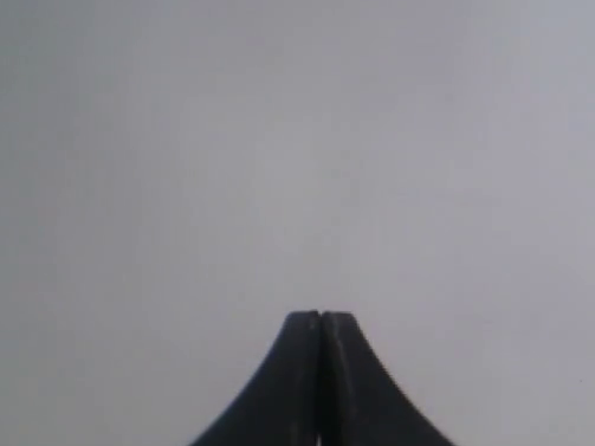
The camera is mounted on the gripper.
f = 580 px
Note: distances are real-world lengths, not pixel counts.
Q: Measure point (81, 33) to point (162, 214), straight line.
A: About 0.180 metres apart.
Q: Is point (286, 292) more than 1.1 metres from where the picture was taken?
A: No
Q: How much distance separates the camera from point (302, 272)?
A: 0.571 metres, roughly.
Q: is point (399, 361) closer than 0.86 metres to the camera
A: Yes
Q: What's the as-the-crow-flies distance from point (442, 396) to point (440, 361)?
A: I'd say 0.038 metres.
